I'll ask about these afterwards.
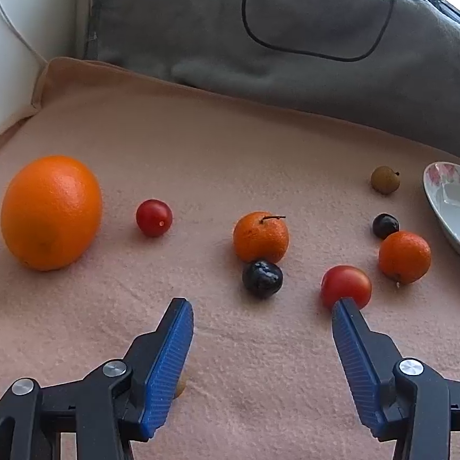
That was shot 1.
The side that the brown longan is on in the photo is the right.
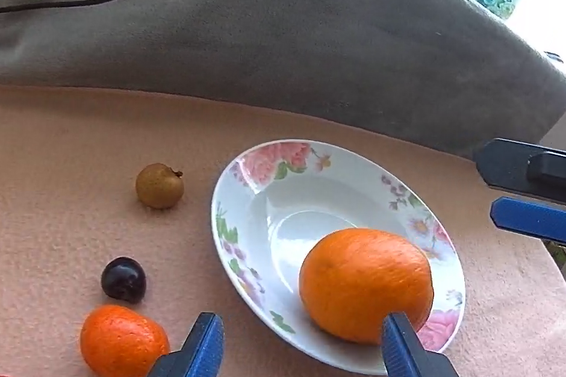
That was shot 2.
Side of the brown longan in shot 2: left.
